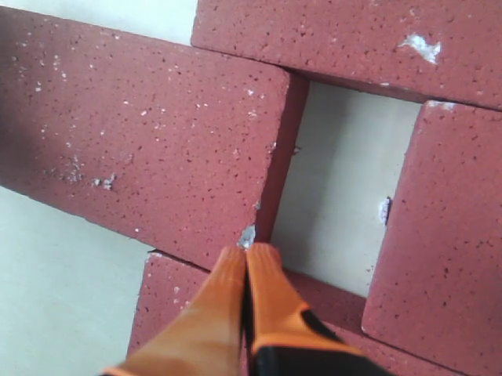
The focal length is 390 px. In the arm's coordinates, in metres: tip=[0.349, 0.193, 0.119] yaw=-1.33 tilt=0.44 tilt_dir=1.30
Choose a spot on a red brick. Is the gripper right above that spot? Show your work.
Red brick: at (340, 42)
Spot straight below the gripper: (326, 194)
Error right in the image ≈ 0.011 m
Error up in the image ≈ 0.085 m
Image right, in the arm's axes = (cos(yaw), sin(yaw)) = (cos(-1.33), sin(-1.33)) = (0.238, -0.971)
Image up, in the arm's axes = (-sin(yaw), cos(yaw)) = (0.971, 0.238)
Move = error right × image right + error up × image up = 0.011 × (0.238, -0.971) + 0.085 × (0.971, 0.238) = (0.085, 0.010) m
Goal = tip + move = (0.349, 0.193) + (0.085, 0.010) = (0.434, 0.203) m
Length of the move = √(0.085² + 0.010²) = 0.086 m
Lined up (within 0.02 m)? 0.086 ≥ 0.02, so no
